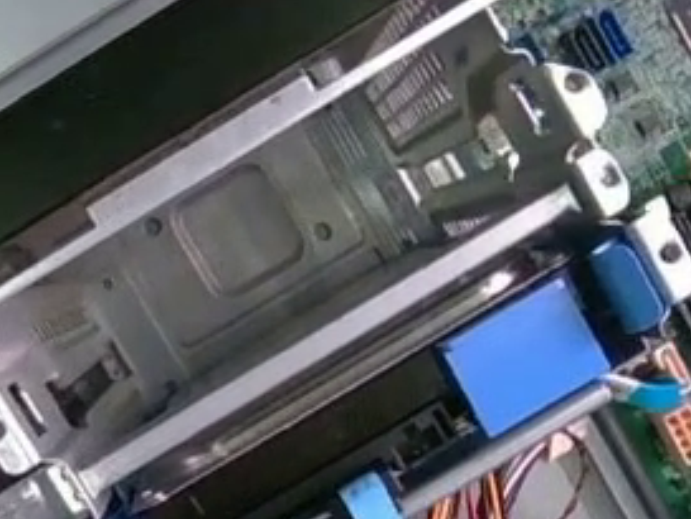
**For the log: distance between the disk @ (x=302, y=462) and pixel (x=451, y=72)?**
9.7cm

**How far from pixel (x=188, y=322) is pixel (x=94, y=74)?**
18.3cm

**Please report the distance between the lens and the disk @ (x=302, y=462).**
19.6cm

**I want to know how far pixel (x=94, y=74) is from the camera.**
17.0cm

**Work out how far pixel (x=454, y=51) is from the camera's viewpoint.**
22.5cm

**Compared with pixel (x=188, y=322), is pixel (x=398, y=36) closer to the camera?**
yes

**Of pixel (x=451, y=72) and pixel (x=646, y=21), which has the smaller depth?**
pixel (x=451, y=72)

